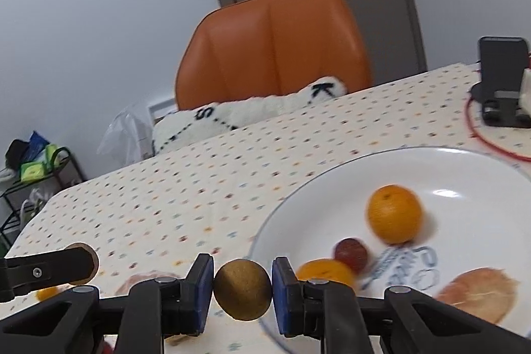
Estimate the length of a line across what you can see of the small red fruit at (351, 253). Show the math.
True size ~ 2.7 cm
Edge pixels: (337, 242), (368, 266)
Size in the image = sqrt((368 - 337)**2 + (266 - 242)**2) = 39 px
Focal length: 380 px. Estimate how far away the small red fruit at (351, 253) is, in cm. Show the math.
Depth = focal length * true size / size in the image = 380 * 2.7 / 39 = 26.3 cm
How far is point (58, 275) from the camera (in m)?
0.15
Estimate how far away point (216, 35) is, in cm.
88.0
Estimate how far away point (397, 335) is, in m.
0.07
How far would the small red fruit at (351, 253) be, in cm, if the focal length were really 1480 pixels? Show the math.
Depth = focal length * true size / size in the image = 1480 * 2.7 / 39 = 102.5 cm
